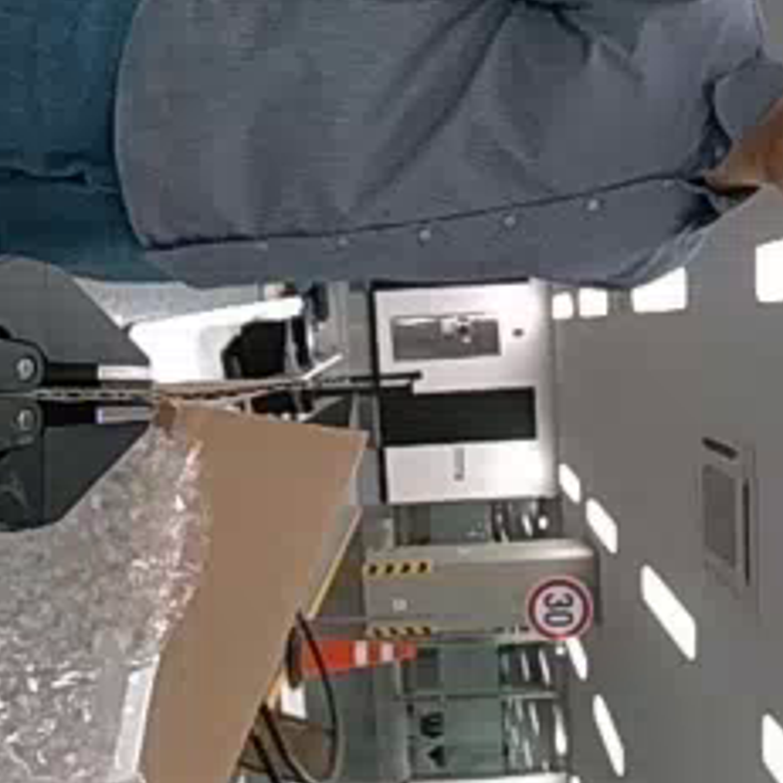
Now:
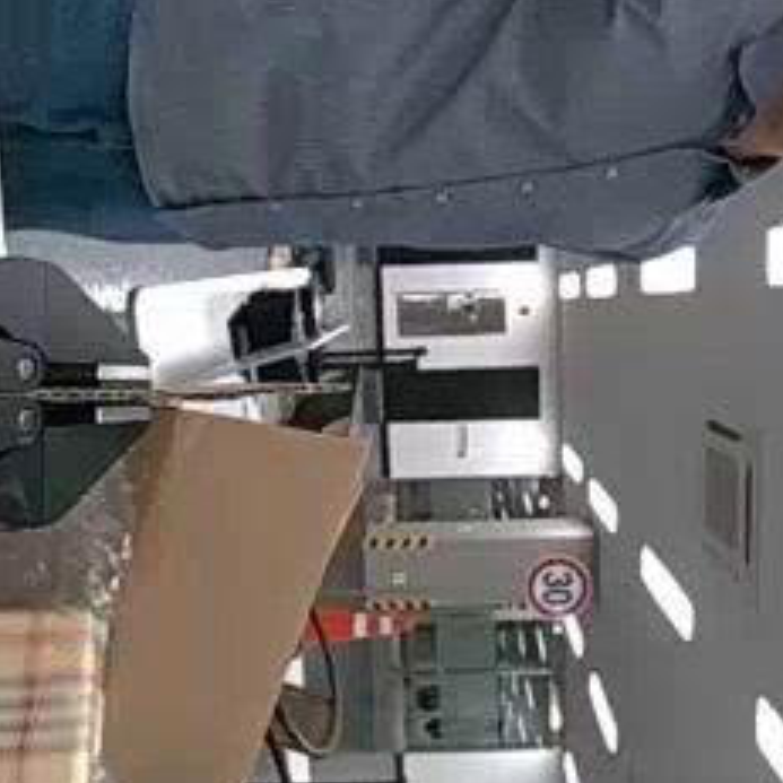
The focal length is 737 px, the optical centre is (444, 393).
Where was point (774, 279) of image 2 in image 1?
[764, 295]
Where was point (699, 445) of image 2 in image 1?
[696, 462]
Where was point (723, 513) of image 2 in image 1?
[722, 530]
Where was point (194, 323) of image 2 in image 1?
[188, 359]
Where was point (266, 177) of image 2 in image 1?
[252, 217]
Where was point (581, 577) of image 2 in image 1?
[582, 598]
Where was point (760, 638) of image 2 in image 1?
[764, 656]
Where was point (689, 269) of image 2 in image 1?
[680, 287]
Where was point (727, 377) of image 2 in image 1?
[721, 394]
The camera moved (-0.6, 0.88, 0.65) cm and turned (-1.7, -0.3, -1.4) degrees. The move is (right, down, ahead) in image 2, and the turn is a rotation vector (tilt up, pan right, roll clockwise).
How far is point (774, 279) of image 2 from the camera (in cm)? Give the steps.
Match in image 1: (764, 295)
Lens distortion: small
Without the rotation = (764, 295) rotated by (1.7, 0.3, 1.4) degrees = (773, 280)
Shift in x = 773 − 774 = -1 px, too small to triangulate
Depth ≈ 347.6 cm
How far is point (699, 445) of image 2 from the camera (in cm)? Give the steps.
Match in image 1: (696, 462)
Lens distortion: small
Without the rotation = (696, 462) rotated by (1.7, 0.3, 1.4) degrees = (698, 446)
Shift in x = 698 − 699 = -1 px, too small to triangulate
Depth ≈ 465.6 cm
